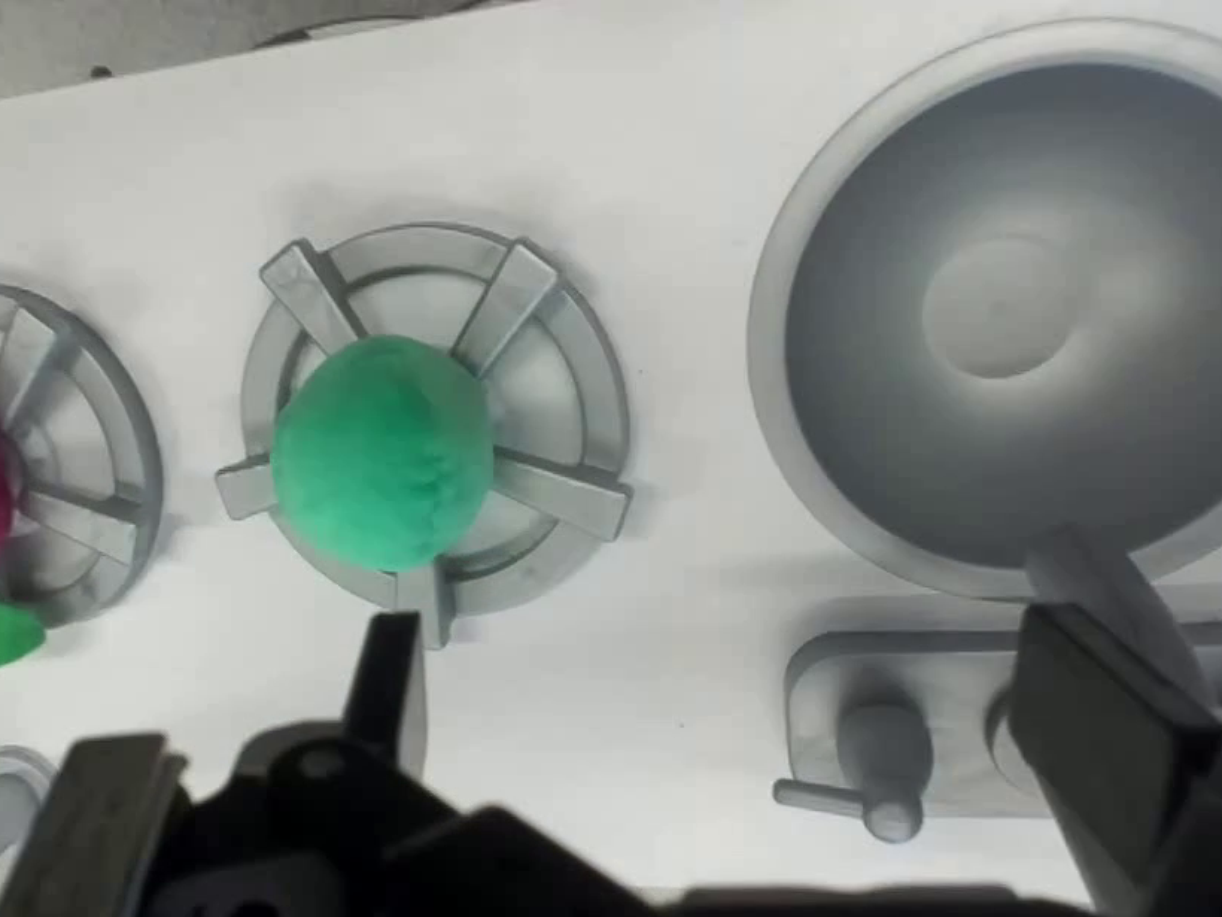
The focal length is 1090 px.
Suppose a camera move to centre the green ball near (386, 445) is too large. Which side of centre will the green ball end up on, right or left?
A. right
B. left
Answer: A
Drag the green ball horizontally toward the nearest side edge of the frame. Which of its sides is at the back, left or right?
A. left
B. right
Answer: B
